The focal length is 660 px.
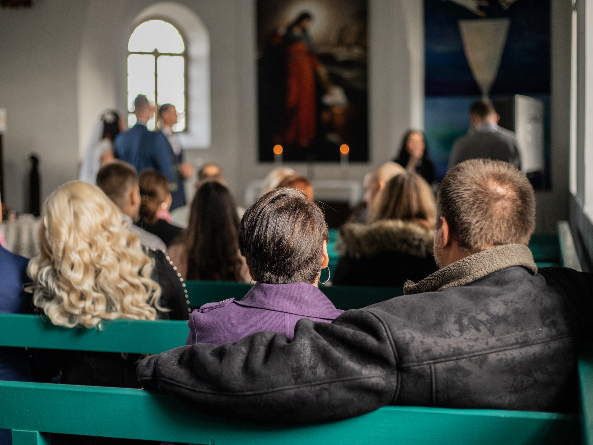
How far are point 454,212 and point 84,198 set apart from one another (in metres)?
1.41

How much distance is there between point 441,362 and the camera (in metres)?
1.18

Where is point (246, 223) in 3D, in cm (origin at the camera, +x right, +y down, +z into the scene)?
(-12, 0, 153)

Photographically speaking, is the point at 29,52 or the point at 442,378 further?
the point at 29,52

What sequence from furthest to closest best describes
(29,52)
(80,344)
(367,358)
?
(29,52) > (80,344) > (367,358)

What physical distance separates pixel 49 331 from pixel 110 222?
17.2 inches

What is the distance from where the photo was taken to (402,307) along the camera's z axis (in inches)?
47.8

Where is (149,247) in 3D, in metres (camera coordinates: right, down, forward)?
(-0.66, 0.11, 2.96)

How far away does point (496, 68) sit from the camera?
9.39 metres

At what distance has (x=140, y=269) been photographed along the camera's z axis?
8.07ft

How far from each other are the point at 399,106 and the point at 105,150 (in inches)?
182

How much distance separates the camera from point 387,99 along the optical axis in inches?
427

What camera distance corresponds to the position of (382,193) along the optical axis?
335 cm

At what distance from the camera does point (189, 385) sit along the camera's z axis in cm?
126

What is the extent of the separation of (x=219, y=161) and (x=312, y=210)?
10.0 meters

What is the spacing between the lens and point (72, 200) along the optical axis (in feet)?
7.66

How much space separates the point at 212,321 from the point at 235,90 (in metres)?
10.3

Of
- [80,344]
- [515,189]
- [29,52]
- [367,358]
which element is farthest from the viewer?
[29,52]

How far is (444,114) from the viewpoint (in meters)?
9.63

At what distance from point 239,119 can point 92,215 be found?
9.33 meters

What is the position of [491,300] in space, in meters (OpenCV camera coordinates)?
(0.36, 0.14, 1.22)

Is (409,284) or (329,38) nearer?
(409,284)

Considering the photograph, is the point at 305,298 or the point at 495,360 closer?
the point at 495,360
